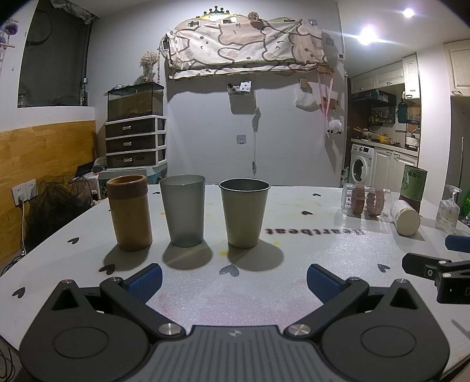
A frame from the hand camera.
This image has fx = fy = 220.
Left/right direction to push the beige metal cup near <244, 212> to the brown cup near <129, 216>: left.
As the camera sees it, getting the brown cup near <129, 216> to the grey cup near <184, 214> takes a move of 3.6 in to the right, 0.1 in up and 0.6 in forward.
